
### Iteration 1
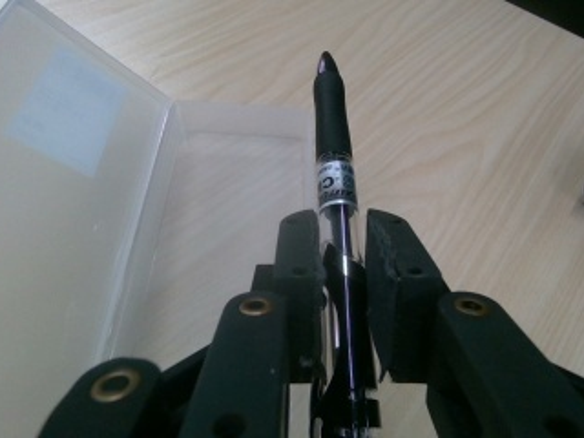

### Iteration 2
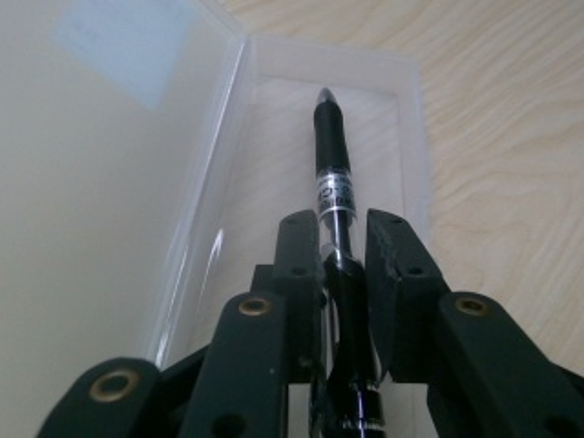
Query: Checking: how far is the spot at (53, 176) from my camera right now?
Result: About 96 mm.
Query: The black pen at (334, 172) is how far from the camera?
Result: About 117 mm.
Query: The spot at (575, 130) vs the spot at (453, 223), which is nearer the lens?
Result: The spot at (453, 223).
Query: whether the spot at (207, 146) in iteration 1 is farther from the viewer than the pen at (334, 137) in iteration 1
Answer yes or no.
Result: Yes.
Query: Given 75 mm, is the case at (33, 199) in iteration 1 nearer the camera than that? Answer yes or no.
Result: No.
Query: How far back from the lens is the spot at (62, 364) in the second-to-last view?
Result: About 129 mm.
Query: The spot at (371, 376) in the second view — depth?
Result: About 81 mm.
